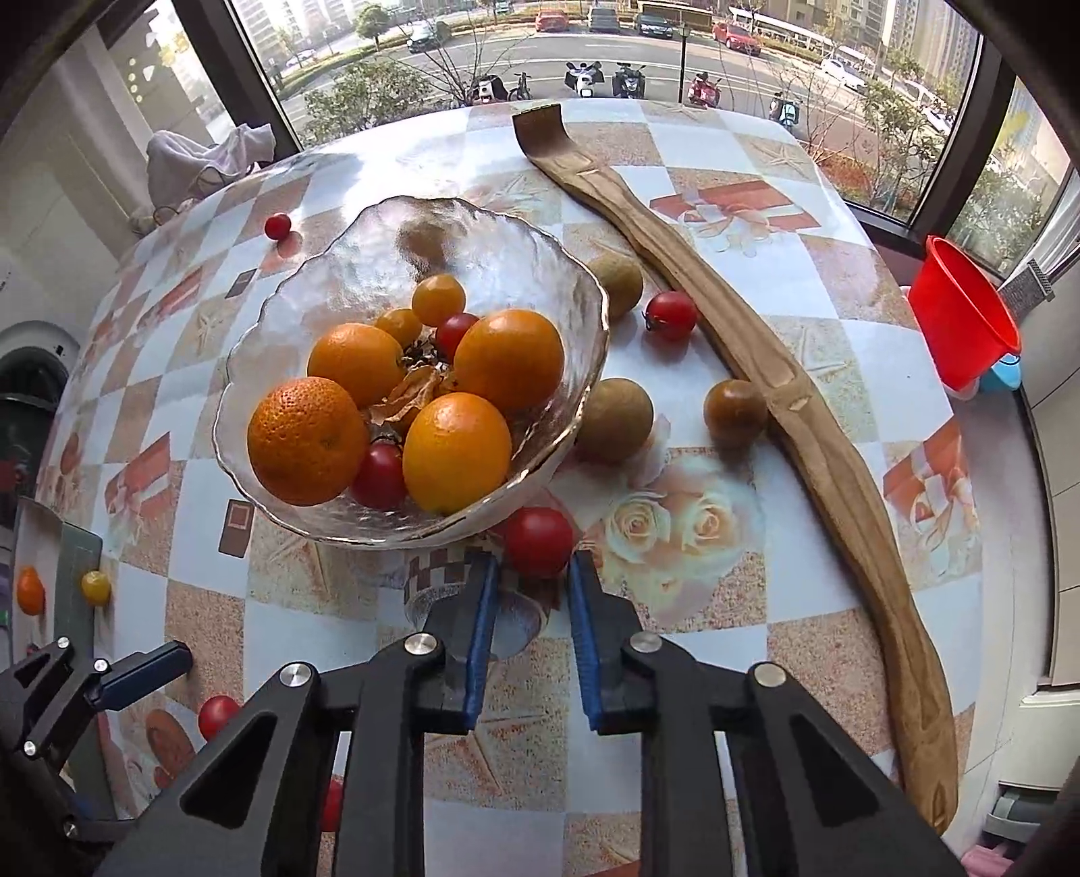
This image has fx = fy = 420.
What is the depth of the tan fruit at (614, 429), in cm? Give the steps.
Physical size: about 2.7 cm
Edges: (606, 462), (628, 379)
Size in pixels = sqrt((628 - 606)^2 + (462 - 379)^2) = 86 px
Distance = focal length * physical size / size in pixels = 420 * 2.7 / 86 = 13.2 cm
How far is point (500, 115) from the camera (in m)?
0.232
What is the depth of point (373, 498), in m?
0.123
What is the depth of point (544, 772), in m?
0.105
